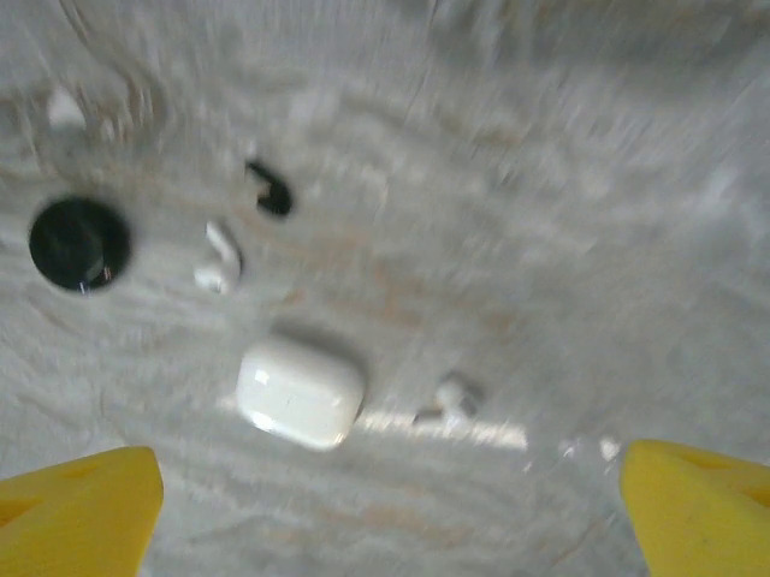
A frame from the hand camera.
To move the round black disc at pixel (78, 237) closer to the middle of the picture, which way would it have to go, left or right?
right
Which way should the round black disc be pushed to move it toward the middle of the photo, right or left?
right
